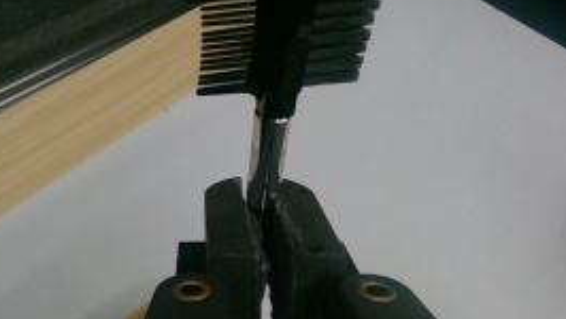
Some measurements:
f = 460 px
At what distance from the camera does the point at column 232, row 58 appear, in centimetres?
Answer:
~8.6 centimetres.
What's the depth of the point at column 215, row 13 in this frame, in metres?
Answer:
~0.083 metres.
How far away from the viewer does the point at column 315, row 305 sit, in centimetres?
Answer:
~8.1 centimetres.
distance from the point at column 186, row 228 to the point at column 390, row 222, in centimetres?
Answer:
~15.9 centimetres.
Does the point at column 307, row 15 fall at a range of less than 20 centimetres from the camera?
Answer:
Yep.
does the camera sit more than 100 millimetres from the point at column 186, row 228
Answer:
Yep.
